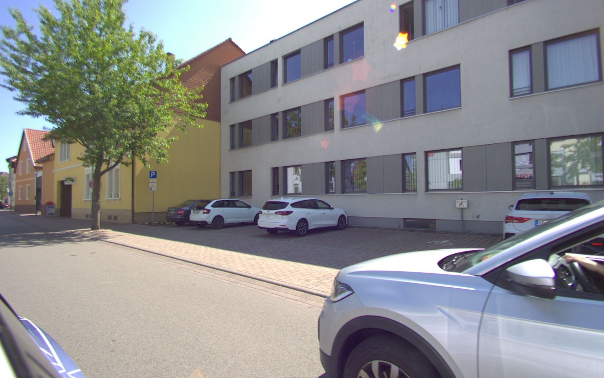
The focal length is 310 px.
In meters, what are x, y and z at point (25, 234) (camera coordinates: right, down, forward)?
(-12.88, 2.14, 14.91)

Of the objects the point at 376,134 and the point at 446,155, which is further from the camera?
the point at 376,134

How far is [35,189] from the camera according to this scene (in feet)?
118

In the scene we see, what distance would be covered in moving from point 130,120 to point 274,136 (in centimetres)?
806

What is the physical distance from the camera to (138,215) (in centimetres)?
1865

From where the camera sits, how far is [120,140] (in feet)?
46.9

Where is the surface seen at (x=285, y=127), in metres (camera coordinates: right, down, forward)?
(-0.74, -3.57, 19.05)

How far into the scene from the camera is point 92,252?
9.10m

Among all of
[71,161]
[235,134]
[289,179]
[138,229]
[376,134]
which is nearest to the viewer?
[376,134]

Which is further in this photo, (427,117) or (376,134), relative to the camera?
(376,134)

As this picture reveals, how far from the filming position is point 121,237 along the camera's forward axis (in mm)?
12863

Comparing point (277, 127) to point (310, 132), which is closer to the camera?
point (310, 132)

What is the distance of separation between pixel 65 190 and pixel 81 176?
23.2 ft

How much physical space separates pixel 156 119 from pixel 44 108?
14.4 ft

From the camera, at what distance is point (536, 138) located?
1079 centimetres

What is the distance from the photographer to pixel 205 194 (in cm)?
2200

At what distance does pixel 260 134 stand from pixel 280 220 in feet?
32.2

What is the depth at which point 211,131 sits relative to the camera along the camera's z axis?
22518 millimetres

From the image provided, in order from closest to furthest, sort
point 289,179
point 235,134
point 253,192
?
point 289,179
point 253,192
point 235,134

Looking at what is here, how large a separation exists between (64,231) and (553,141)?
856 inches

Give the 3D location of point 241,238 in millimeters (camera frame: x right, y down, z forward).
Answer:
(-2047, 1829, 11584)

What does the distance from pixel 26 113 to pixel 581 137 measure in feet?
67.0

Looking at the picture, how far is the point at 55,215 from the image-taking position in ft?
95.4
